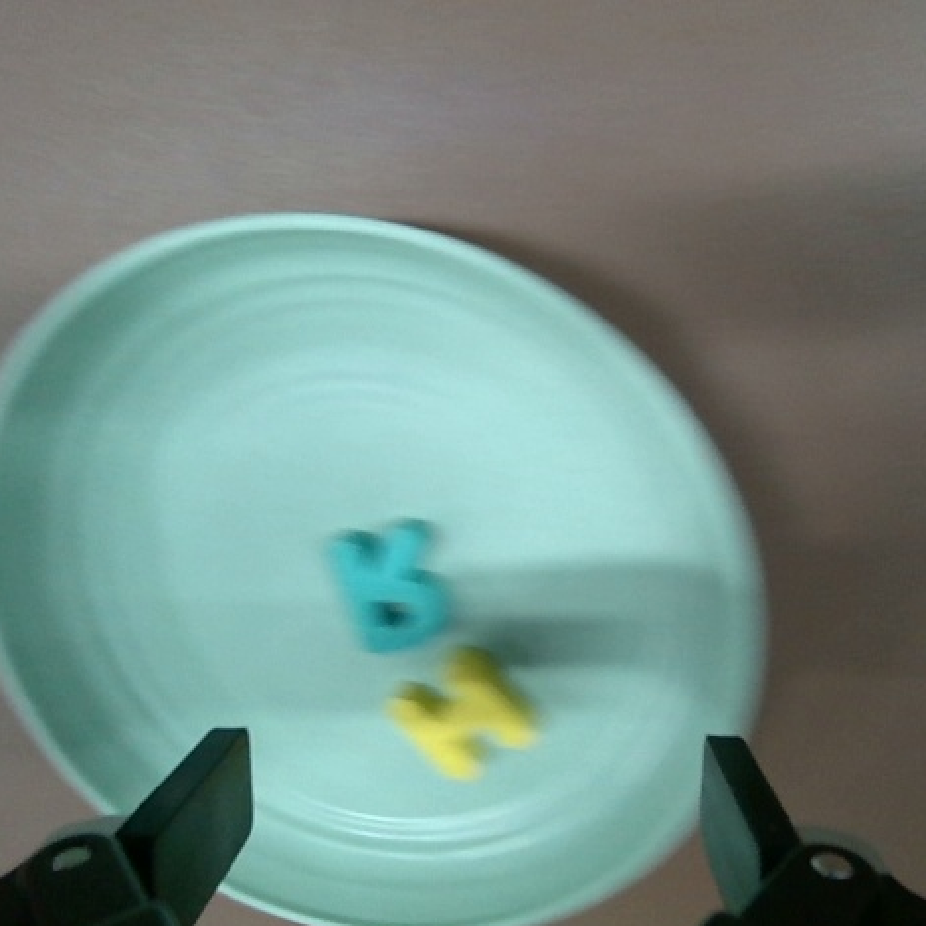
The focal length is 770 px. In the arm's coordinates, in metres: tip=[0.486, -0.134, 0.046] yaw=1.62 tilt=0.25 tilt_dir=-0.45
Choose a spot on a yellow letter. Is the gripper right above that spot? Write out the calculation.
Yellow letter: pixel (462, 713)
Going straight down, the gripper lands at: (510, 654)
Error right in the image ≈ -0.013 m
Error up in the image ≈ -0.014 m
Image right, in the arm's axes = (cos(yaw), sin(yaw)) = (cos(1.62), sin(1.62)) = (-0.049, 0.999)
Image up, in the arm's axes = (-sin(yaw), cos(yaw)) = (-0.999, -0.049)
Move = error right × image right + error up × image up = -0.013 × (-0.049, 0.999) + (-0.014) × (-0.999, -0.049) = (0.015, -0.012) m
Goal = tip + move = (0.486, -0.134) + (0.015, -0.012) = (0.501, -0.146) m
Length of the move = √(0.015² + (-0.012)²) = 0.019 m
Lined up (within 0.02 m)? 0.019 < 0.02, so yes
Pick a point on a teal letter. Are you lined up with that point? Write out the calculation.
Teal letter: pixel (390, 586)
Going straight down, the gripper lands at: (510, 654)
Error right in the image ≈ -0.030 m
Error up in the image ≈ 0.023 m
Image right, in the arm's axes = (cos(yaw), sin(yaw)) = (cos(1.62), sin(1.62)) = (-0.049, 0.999)
Image up, in the arm's axes = (-sin(yaw), cos(yaw)) = (-0.999, -0.049)
Move = error right × image right + error up × image up = -0.030 × (-0.049, 0.999) + 0.023 × (-0.999, -0.049) = (-0.022, -0.031) m
Goal = tip + move = (0.486, -0.134) + (-0.022, -0.031) = (0.464, -0.165) m
Length of the move = √((-0.022)² + (-0.031)²) = 0.038 m
Lined up (within 0.02 m)? 0.038 ≥ 0.02, so no
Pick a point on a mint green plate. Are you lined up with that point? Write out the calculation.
Mint green plate: pixel (88, 396)
Going straight down, the gripper lands at: (510, 654)
Error right in the image ≈ -0.106 m
Error up in the image ≈ 0.073 m
Image right, in the arm's axes = (cos(yaw), sin(yaw)) = (cos(1.62), sin(1.62)) = (-0.049, 0.999)
Image up, in the arm's axes = (-sin(yaw), cos(yaw)) = (-0.999, -0.049)
Move = error right × image right + error up × image up = -0.106 × (-0.049, 0.999) + 0.073 × (-0.999, -0.049) = (-0.068, -0.109) m
Goal = tip + move = (0.486, -0.134) + (-0.068, -0.109) = (0.418, -0.243) m
Length of the move = √((-0.068)² + (-0.109)²) = 0.128 m
Lined up (within 0.02 m)? 0.128 ≥ 0.02, so no
